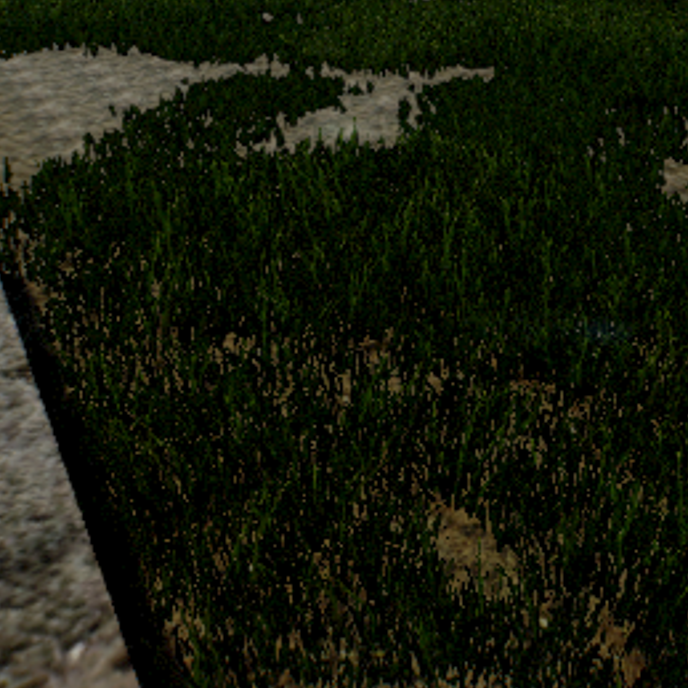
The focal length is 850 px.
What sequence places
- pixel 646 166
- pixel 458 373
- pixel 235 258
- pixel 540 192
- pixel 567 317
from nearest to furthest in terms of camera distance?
pixel 458 373
pixel 567 317
pixel 235 258
pixel 540 192
pixel 646 166

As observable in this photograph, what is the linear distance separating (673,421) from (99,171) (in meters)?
6.19

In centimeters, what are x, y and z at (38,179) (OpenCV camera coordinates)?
(-288, -164, 843)

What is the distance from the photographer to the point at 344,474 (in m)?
4.43

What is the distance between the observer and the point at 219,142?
9692 millimetres

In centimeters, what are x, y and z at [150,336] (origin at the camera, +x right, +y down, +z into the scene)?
(-125, -10, 590)

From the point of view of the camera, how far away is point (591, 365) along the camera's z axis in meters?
5.15

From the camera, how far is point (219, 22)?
614 inches

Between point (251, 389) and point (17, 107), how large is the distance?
7.97 m

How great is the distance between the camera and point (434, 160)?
26.6 feet

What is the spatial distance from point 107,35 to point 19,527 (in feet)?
41.1

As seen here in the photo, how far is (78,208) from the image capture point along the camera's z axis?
24.6 ft

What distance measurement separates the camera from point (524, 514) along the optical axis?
4.24 m

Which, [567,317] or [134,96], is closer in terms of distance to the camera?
[567,317]

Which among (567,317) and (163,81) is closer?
(567,317)

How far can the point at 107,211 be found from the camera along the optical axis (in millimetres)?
7477

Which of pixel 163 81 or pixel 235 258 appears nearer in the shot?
pixel 235 258

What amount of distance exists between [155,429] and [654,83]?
9072 millimetres

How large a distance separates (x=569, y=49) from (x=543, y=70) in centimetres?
66

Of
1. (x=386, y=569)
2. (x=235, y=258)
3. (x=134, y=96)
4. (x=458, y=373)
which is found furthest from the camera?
(x=134, y=96)

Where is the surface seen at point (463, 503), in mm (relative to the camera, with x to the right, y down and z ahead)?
(644, 794, 4548)

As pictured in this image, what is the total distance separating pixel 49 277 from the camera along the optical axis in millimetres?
6816

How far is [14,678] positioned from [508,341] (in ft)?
11.0
